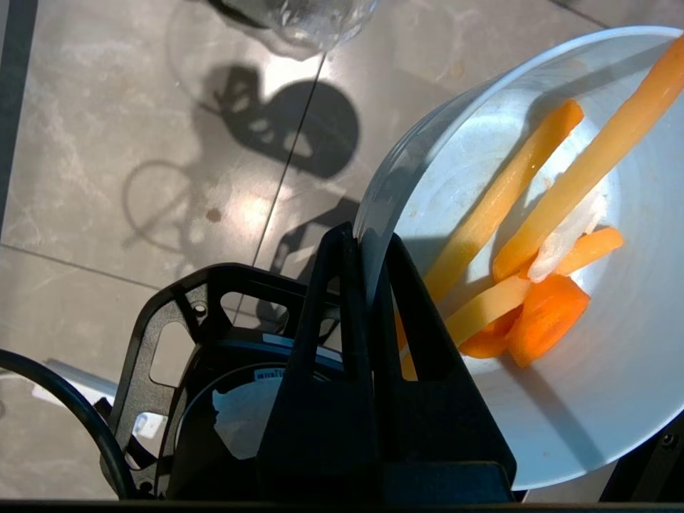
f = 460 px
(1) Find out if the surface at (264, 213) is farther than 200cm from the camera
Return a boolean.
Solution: false
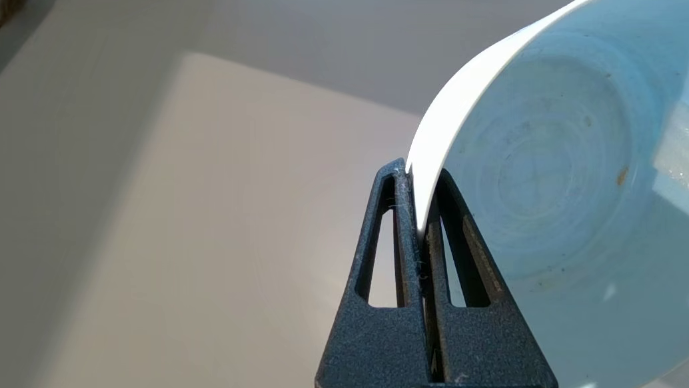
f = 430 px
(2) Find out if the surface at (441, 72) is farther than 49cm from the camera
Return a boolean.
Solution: false
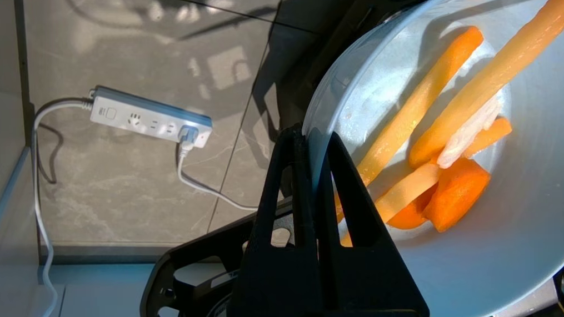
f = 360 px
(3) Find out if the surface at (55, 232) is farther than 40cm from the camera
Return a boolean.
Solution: true
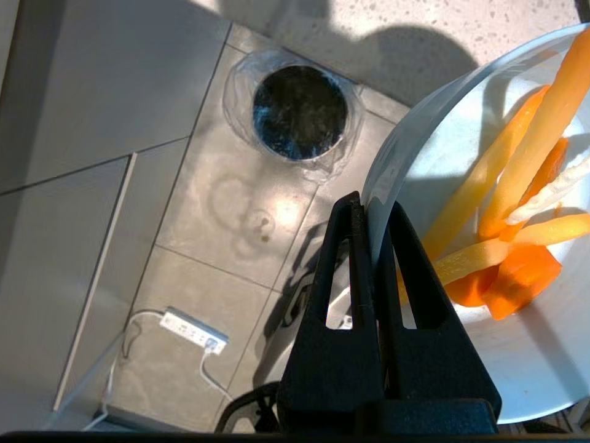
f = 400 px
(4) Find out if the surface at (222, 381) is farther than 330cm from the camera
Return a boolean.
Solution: false
